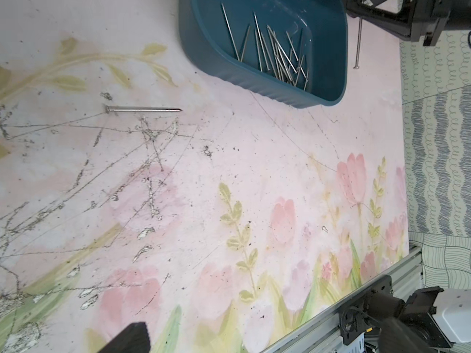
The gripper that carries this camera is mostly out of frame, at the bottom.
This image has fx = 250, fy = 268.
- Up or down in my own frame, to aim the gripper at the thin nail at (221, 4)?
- up
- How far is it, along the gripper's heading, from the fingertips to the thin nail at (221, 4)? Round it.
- 31 centimeters
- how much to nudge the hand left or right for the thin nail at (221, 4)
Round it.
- 5 centimeters left
